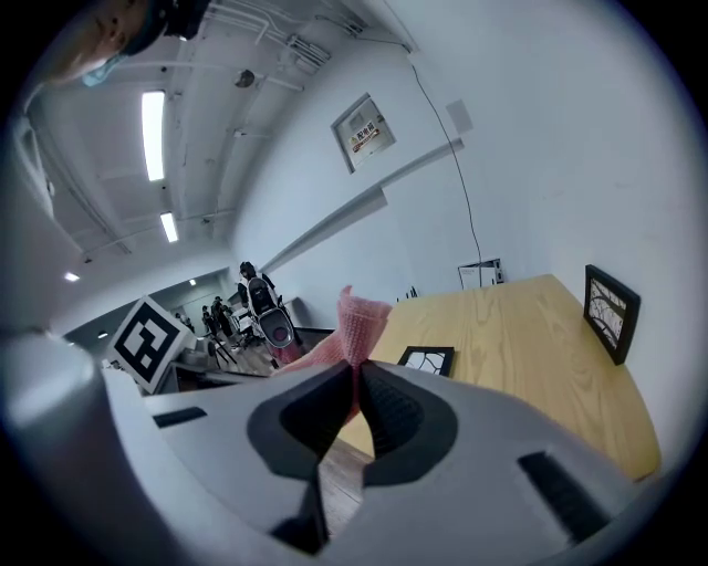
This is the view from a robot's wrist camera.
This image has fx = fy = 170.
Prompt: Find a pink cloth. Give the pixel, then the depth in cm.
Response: (x=354, y=316), 10.4cm

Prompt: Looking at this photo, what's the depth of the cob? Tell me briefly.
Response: I don't see any cob in this image.

